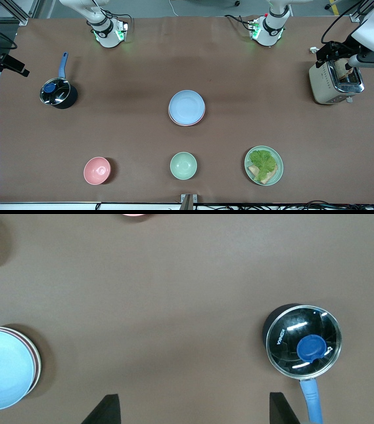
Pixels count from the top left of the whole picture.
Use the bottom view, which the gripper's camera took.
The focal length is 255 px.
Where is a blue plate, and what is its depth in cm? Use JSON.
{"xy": [12, 370], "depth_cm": 64.9}
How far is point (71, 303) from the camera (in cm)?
66.2
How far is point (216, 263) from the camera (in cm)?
64.1
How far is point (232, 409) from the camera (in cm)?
68.9
